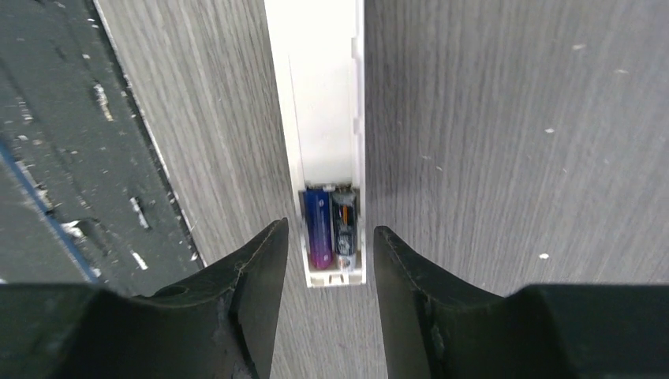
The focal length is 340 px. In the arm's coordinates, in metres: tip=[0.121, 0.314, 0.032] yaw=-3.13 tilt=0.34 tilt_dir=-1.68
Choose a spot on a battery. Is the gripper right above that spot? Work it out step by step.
Battery: at (316, 197)
Where the gripper would land: (329, 229)
Gap right in the picture ≈ -0.005 m
Gap up in the picture ≈ 0.019 m
Picture right, in the arm's axes = (cos(yaw), sin(yaw)) = (cos(-3.13), sin(-3.13)) = (-1.000, -0.012)
Picture up, in the arm's axes = (-sin(yaw), cos(yaw)) = (0.012, -1.000)
Move = gap right × picture right + gap up × picture up = -0.005 × (-1.000, -0.012) + 0.019 × (0.012, -1.000) = (0.005, -0.019) m
Goal = tip + move = (0.121, 0.314) + (0.005, -0.019) = (0.126, 0.295) m
Length of the move = √(0.005² + (-0.019)²) = 0.01965 m
Lined up (within 0.02 m)? 0.01965 < 0.02, so yes
